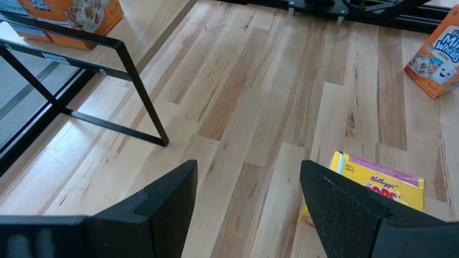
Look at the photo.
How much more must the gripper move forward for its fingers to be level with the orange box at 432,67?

Around 0.293 meters forward.

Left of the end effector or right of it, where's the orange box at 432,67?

Should be right.

